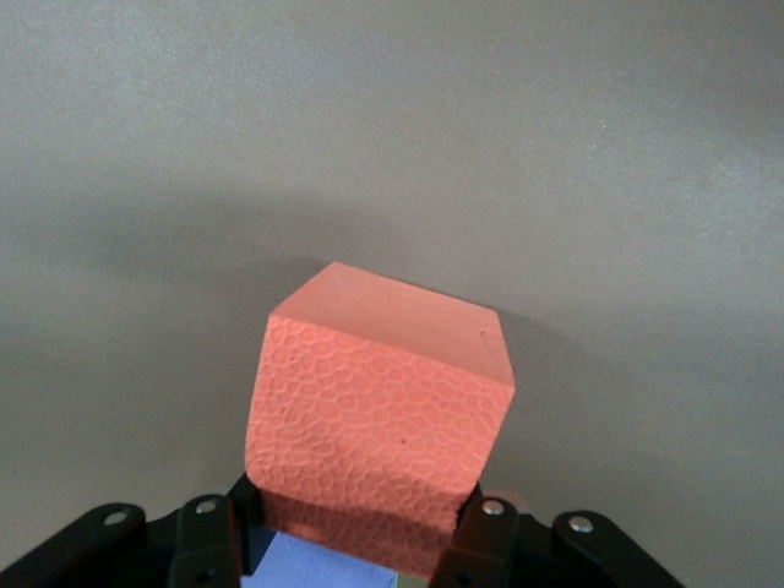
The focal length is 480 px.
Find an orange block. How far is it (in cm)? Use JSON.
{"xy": [385, 382], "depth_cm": 10.4}
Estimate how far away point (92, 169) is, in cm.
19.2
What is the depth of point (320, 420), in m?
0.108
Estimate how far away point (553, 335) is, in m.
0.192
